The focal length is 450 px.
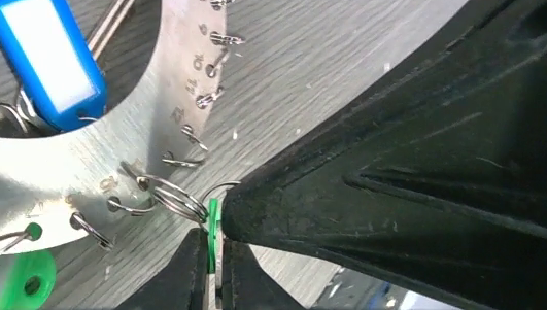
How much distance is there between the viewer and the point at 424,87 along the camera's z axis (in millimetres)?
96

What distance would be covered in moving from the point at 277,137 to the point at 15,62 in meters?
0.124

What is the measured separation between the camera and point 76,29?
115 millimetres

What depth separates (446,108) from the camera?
0.096 m

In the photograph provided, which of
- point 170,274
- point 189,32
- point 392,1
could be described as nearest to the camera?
point 170,274

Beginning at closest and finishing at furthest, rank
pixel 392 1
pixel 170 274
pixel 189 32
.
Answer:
1. pixel 170 274
2. pixel 189 32
3. pixel 392 1

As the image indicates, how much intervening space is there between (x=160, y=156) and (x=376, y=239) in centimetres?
6.7

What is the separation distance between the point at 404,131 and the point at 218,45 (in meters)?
0.073

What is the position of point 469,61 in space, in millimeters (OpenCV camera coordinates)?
(38, -18, 92)

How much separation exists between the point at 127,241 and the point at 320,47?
5.50 inches

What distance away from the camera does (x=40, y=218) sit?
0.104 m

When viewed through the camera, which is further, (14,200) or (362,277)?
(362,277)

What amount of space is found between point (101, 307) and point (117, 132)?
61 millimetres

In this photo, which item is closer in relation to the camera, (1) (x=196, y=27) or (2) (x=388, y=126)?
(2) (x=388, y=126)

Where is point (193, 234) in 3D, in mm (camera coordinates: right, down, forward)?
(-25, 24, 133)

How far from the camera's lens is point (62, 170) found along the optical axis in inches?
4.23

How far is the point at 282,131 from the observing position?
212mm

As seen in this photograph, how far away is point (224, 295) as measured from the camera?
0.290 feet

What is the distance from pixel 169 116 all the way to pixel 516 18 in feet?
0.295

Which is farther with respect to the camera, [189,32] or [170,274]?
[189,32]

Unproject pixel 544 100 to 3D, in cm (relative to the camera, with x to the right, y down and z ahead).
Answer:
(5.2, -1.0, 9.3)

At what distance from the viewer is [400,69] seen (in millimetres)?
112

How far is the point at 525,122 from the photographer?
0.314 ft
